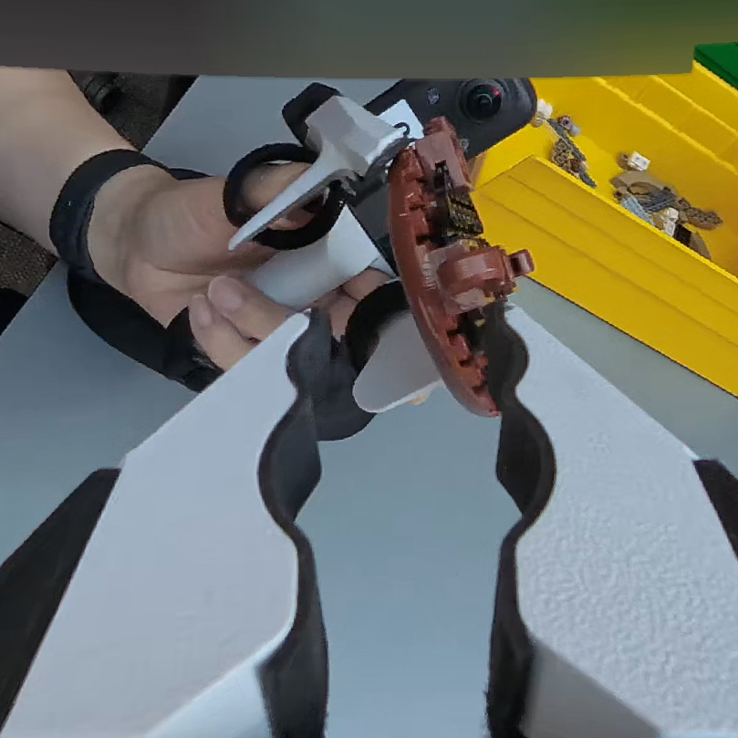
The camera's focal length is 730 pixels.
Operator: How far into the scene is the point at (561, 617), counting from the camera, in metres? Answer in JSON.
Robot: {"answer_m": 0.072}
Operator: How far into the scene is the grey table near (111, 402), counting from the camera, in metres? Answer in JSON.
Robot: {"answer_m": 0.380}
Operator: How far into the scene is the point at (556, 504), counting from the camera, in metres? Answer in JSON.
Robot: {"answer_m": 0.086}
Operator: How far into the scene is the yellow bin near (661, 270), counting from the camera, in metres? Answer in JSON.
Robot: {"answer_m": 0.476}
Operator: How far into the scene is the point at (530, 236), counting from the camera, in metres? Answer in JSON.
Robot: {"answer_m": 0.497}
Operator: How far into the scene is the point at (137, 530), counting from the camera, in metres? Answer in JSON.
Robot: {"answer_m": 0.087}
